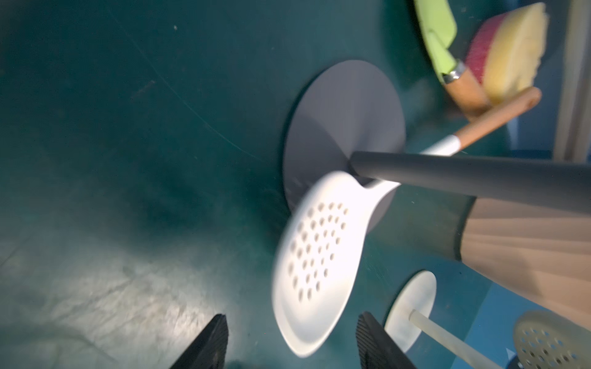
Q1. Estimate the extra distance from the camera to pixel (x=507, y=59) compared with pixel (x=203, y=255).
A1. About 7.4 cm.

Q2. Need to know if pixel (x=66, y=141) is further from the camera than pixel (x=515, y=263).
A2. No.

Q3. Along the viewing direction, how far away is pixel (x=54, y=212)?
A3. About 8.7 cm.

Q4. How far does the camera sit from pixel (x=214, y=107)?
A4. About 10.9 cm.

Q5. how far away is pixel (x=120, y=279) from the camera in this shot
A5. About 10.5 cm.

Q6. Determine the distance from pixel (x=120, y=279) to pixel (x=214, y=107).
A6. About 9.5 cm.

